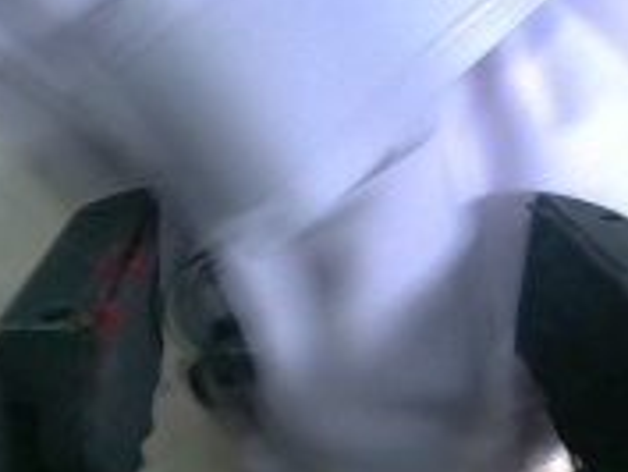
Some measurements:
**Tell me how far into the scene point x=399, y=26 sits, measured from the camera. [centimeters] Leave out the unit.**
8.6

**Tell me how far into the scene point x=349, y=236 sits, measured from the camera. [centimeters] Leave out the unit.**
9.1

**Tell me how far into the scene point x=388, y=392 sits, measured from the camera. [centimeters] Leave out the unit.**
9.3

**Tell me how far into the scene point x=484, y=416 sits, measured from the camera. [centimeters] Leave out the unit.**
9.7

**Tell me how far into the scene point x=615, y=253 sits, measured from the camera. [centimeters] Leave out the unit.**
8.2

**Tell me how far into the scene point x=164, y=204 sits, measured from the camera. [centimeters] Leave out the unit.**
9.7

